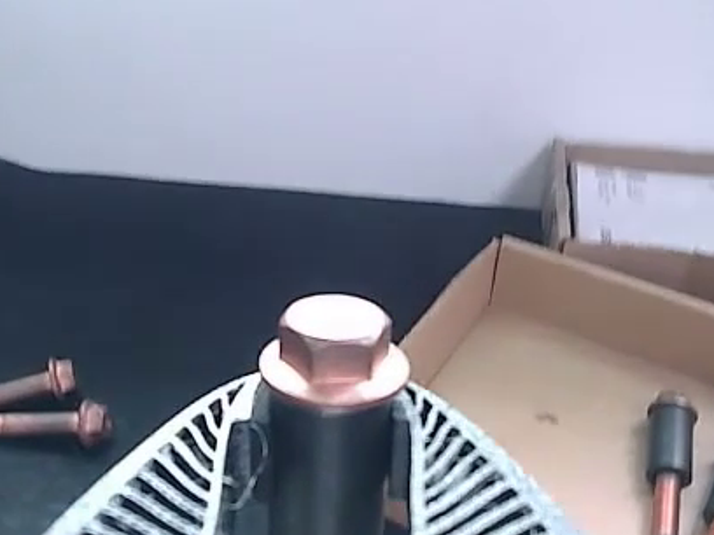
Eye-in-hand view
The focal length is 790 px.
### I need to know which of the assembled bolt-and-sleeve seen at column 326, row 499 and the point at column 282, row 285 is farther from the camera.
the point at column 282, row 285

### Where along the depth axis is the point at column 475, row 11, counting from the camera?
434 millimeters

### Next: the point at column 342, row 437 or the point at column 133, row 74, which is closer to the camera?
the point at column 342, row 437

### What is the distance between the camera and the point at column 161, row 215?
518 millimeters

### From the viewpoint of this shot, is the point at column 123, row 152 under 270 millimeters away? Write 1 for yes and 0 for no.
0

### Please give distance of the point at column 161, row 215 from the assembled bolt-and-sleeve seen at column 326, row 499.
422 millimeters

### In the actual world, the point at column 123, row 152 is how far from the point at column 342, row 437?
432 millimeters

